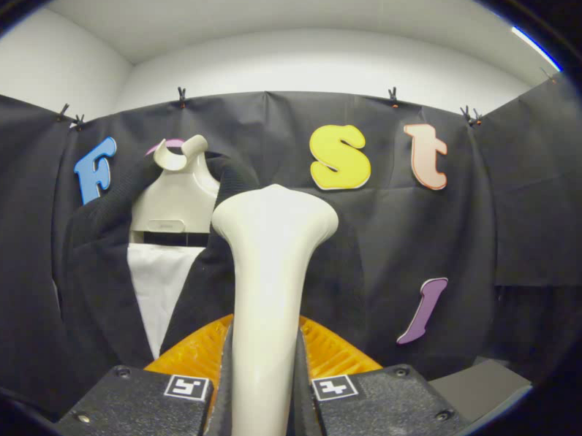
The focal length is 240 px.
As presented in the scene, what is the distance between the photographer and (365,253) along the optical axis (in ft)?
2.068

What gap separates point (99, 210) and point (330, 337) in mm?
258

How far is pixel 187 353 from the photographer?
0.078 m

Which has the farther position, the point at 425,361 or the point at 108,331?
the point at 425,361

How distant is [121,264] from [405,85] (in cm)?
108.5

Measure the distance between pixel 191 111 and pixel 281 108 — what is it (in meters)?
0.319

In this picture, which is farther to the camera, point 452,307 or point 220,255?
point 452,307

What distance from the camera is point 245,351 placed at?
90mm

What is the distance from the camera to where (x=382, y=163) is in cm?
68.2

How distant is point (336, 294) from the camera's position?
8.06 inches

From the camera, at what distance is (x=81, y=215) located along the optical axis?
0.200m

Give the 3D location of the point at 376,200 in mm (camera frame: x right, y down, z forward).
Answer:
(252, -60, 663)

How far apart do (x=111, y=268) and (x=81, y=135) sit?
36.41 inches

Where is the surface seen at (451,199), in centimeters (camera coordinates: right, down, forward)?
(54.9, -7.6, 65.9)

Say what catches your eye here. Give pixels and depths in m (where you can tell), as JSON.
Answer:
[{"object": "small black-and-white square marker", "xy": [188, 386], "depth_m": 0.050}, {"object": "cream hanger", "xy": [176, 197]}, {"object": "dark jacket", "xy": [99, 285], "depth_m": 0.168}, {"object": "garment steamer", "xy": [268, 299], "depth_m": 0.107}, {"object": "white panel", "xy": [158, 285], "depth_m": 0.193}]

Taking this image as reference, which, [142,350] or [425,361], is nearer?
[142,350]

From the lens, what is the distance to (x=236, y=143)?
0.692 m

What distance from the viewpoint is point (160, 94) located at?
32.33 inches
